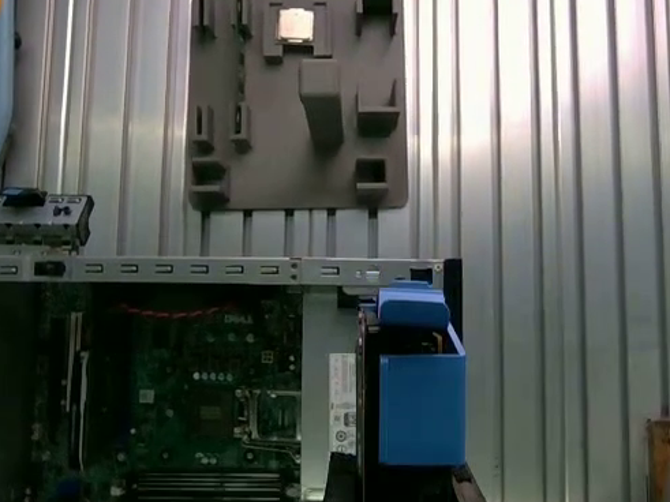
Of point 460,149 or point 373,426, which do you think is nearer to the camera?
point 373,426

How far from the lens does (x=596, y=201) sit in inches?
19.93

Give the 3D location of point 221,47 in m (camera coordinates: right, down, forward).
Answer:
(-0.108, -0.196, 0.524)

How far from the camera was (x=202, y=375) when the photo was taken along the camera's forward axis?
0.48 metres

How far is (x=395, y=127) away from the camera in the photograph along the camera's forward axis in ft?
1.68

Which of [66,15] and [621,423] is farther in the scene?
[66,15]

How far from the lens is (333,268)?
34.0cm

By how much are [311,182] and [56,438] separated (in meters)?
0.32

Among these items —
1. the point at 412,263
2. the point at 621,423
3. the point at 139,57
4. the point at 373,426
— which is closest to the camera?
the point at 373,426

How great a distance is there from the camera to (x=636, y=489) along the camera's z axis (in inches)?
19.09

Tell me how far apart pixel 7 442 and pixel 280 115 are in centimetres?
36.7

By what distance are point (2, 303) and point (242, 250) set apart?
0.642 feet

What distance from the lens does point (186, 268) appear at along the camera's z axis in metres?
0.34

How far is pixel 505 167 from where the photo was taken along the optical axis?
20.18 inches

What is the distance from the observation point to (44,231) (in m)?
0.39

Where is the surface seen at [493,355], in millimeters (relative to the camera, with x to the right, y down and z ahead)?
(149, 98, 500)

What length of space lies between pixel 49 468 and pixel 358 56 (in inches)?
18.47

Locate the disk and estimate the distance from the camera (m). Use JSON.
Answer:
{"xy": [416, 381], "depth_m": 0.124}
